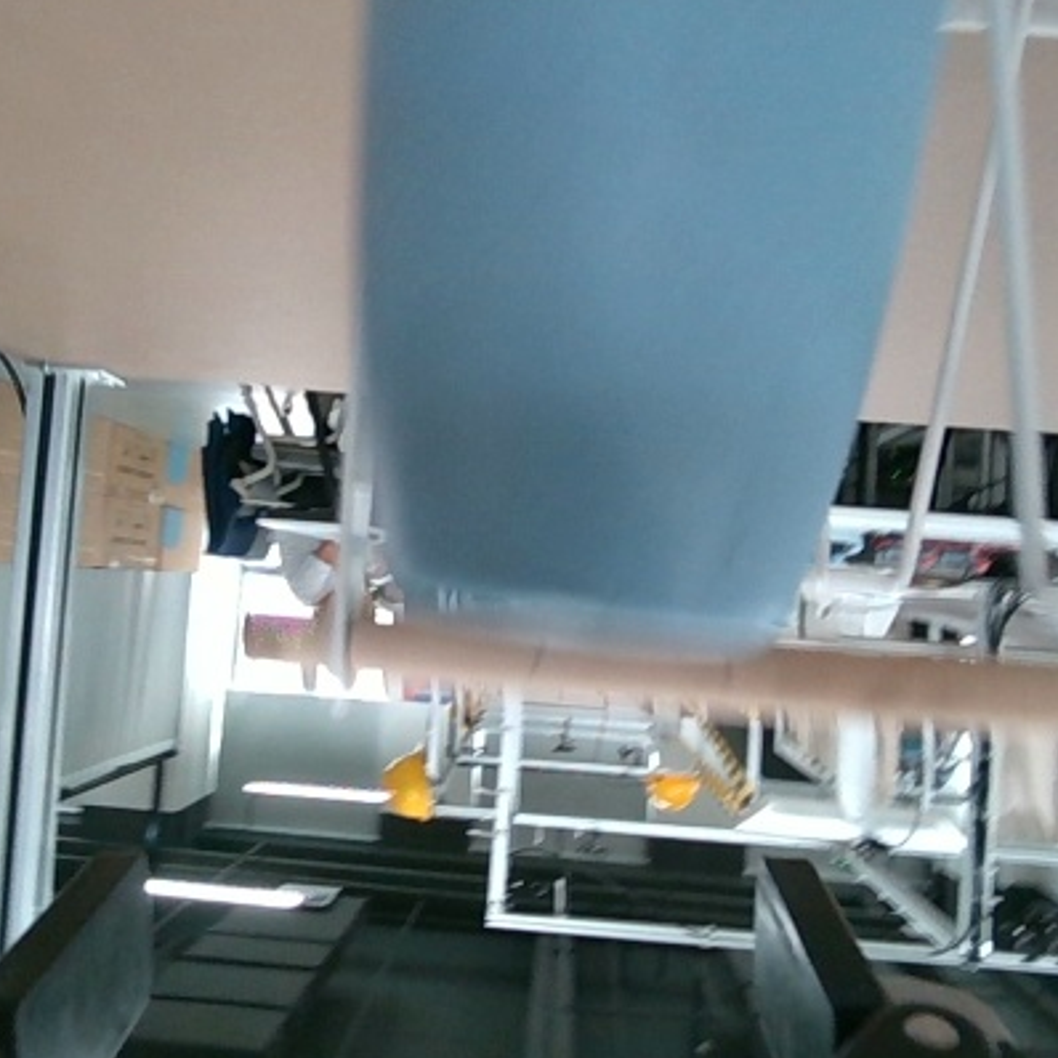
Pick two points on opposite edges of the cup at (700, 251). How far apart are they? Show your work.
Real span ≈ 9.9 cm
Endpoints: (362, 235), (895, 261)
Span in pixels = √((895 - 362)² + (261 - 235)²) = 534 px
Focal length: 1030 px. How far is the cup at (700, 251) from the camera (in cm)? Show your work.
Distance from the camera = focal length × real span / span in pixels = 1030 × 9.9 / 534 = 19.1 cm
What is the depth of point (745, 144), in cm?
18.3
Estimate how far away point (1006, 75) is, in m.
0.26
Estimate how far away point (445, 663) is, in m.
0.17
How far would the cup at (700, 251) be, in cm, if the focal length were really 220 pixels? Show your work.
Distance from the camera = focal length × real span / span in pixels = 220 × 9.9 / 534 = 4.1 cm
